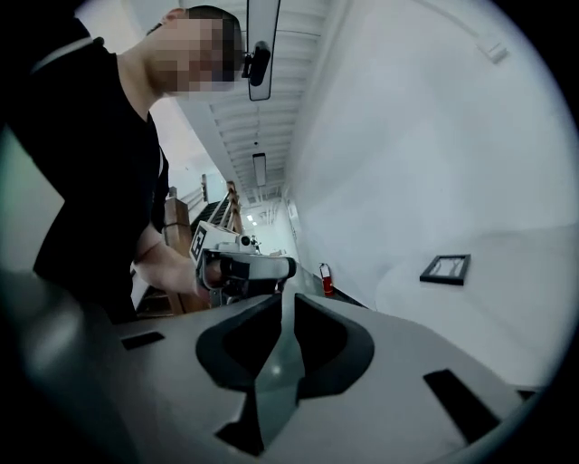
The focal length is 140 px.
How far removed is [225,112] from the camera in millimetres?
1305

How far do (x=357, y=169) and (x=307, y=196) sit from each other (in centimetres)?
134.7

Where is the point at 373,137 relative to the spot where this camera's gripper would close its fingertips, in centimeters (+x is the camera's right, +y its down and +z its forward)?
(56.8, -65.3, 61.4)

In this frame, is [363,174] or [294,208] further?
[294,208]

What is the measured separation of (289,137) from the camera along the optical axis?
2.023m

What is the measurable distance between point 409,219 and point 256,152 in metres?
2.453

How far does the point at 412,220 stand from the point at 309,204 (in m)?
1.699

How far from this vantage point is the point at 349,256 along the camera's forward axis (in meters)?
1.331

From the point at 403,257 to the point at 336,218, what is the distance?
0.844 metres

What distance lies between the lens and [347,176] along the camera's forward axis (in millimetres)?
1107

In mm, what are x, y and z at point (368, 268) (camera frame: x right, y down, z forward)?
(693, 352, 1054)

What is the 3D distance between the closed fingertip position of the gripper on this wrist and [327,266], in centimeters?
198.1

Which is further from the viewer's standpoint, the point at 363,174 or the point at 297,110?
the point at 297,110

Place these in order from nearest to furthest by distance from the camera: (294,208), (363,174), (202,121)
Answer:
(363,174)
(202,121)
(294,208)

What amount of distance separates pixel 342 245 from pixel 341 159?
34.61 inches

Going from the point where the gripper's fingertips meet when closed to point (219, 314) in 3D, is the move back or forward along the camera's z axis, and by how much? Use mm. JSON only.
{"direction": "back", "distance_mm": 38}

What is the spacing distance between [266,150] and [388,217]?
2262 millimetres

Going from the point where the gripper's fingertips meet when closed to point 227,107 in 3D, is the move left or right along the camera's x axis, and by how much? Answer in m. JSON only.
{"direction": "left", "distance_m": 0.722}

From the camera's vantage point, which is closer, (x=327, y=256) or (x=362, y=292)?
(x=362, y=292)

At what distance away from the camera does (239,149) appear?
205.4 centimetres

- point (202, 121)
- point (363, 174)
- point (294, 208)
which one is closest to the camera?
point (363, 174)

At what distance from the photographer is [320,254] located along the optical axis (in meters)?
2.167

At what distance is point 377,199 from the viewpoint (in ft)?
2.748

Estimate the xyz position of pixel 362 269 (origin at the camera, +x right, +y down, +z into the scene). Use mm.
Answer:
(686, 387, 1147)

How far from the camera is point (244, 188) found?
3.521 m

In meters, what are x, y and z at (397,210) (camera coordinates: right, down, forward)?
(0.659, -0.104, 0.693)

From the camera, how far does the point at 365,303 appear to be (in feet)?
3.700
